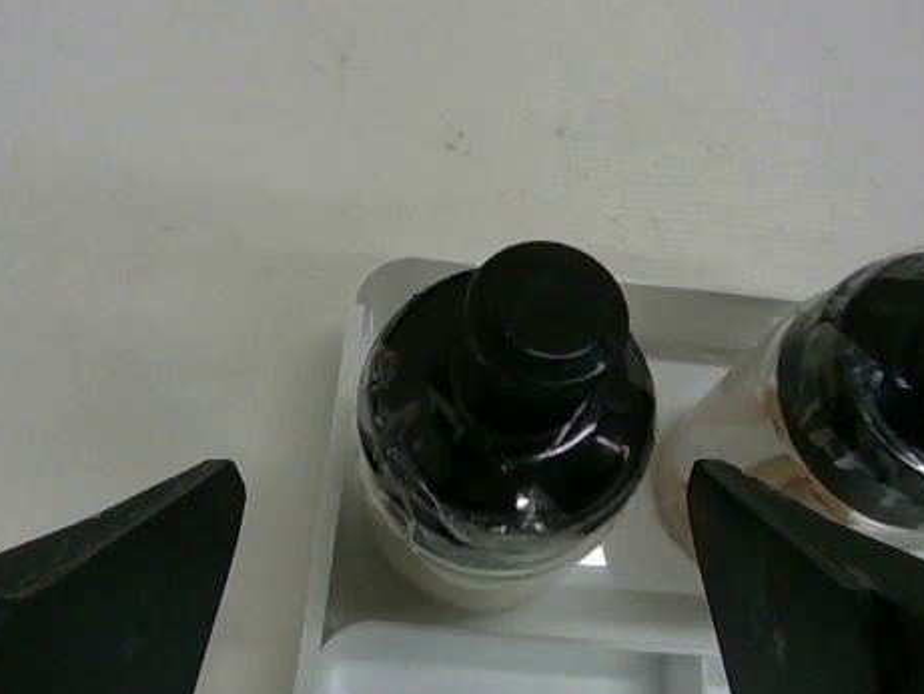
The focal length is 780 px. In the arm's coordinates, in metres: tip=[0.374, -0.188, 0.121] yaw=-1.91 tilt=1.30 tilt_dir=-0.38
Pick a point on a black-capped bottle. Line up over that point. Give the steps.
Black-capped bottle: at (508, 402)
Going straight down, the gripper lands at: (461, 479)
Offset right in the image ≈ 0.005 m
Offset up in the image ≈ 0.004 m
Image right, in the arm's axes = (cos(yaw), sin(yaw)) = (cos(-1.91), sin(-1.91)) = (-0.333, -0.943)
Image up, in the arm's axes = (-sin(yaw), cos(yaw)) = (0.943, -0.333)
Move = offset right · image right + offset up · image up = 0.005 · (-0.333, -0.943) + 0.004 · (0.943, -0.333) = (0.002, -0.006) m
New position = tip + move = (0.374, -0.188) + (0.002, -0.006) = (0.376, -0.194) m
Distance to move = √(0.002² + (-0.006)²) = 0.006 m
Already lined up (within 0.02 m)? 0.006 < 0.02, so yes
